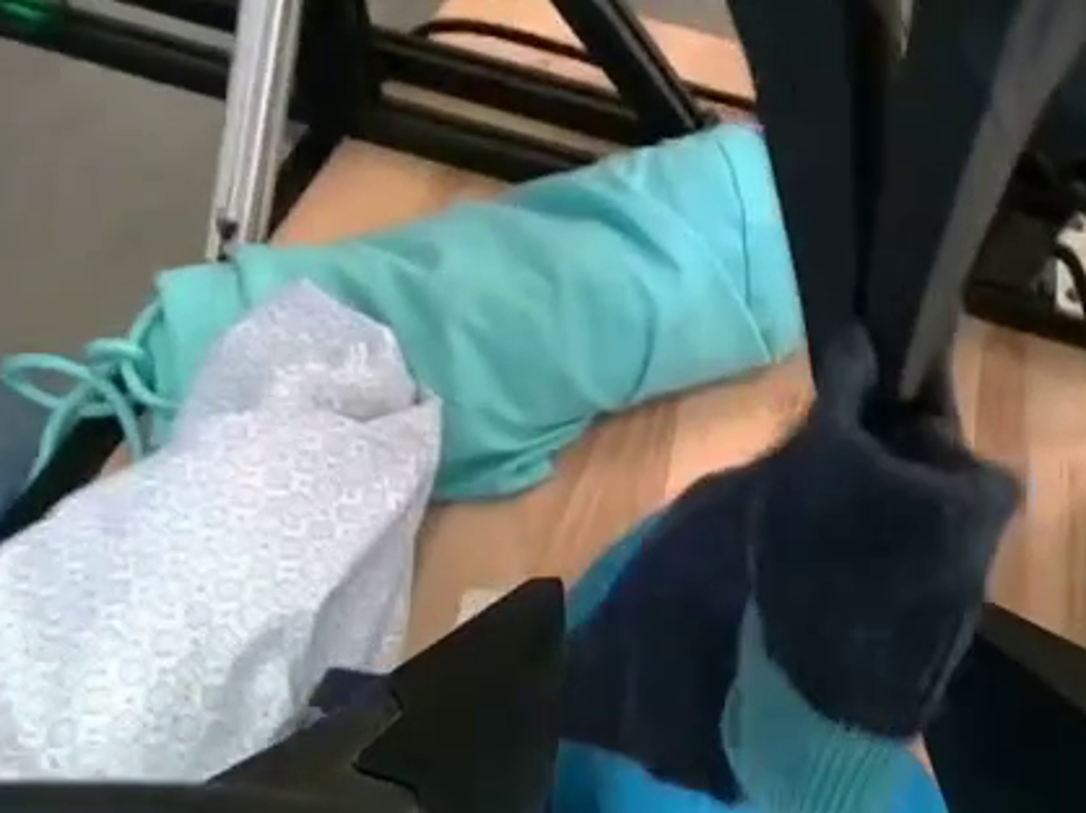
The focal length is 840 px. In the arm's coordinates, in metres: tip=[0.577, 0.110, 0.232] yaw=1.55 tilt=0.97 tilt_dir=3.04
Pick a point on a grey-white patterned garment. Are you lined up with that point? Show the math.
Grey-white patterned garment: pixel (131, 648)
Going straight down, the gripper lands at: (734, 614)
Gap right in the image ≈ -0.143 m
Gap up in the image ≈ 0.045 m (measured parallel to the ground, though from here the point appears below the landing spot)
Image right, in the arm's axes = (cos(yaw), sin(yaw)) = (cos(1.55), sin(1.55)) = (0.021, 1.000)
Image up, in the arm's axes = (-sin(yaw), cos(yaw)) = (-1.000, 0.021)
Move = gap right × image right + gap up × image up = -0.143 × (0.021, 1.000) + 0.045 × (-1.000, 0.021) = (-0.048, -0.142) m
Target = tip + move = (0.577, 0.110) + (-0.048, -0.142) = (0.529, -0.032) m
Length of the move = √((-0.048)² + (-0.142)²) = 0.150 m
Lined up (within 0.02 m)? 0.150 ≥ 0.02, so no
